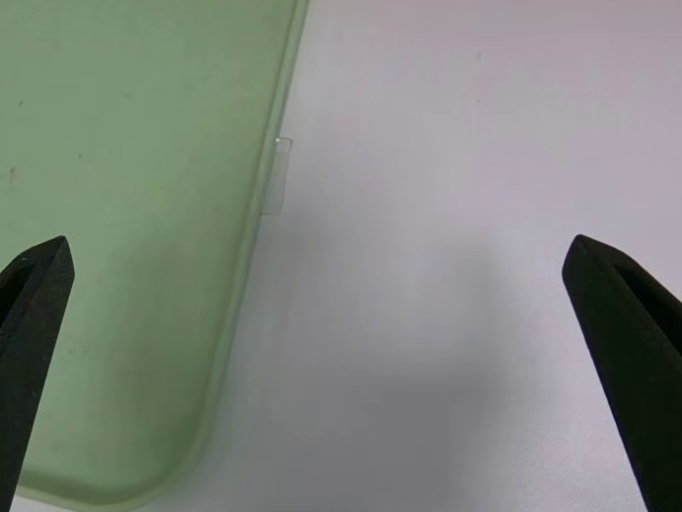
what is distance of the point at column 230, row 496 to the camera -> Approx. 19.8 cm
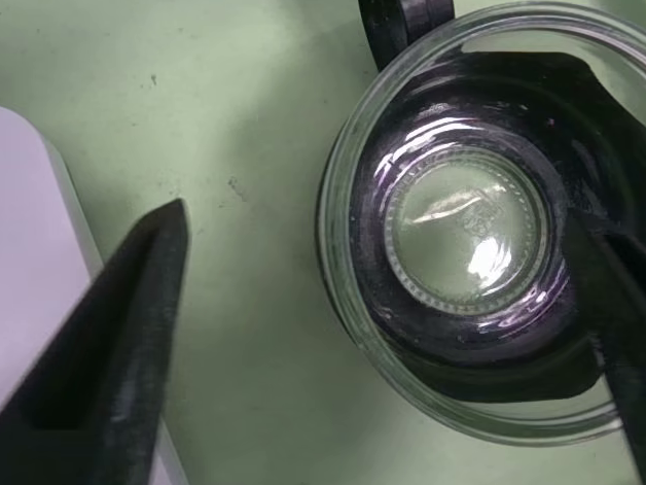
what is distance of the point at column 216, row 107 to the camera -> Approx. 15.8 cm
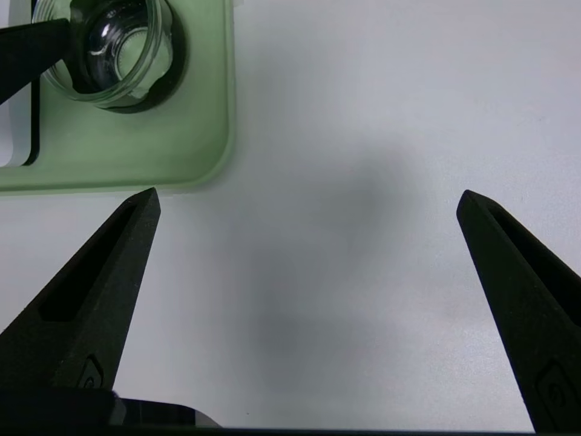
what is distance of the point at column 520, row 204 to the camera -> Approx. 21.0 cm
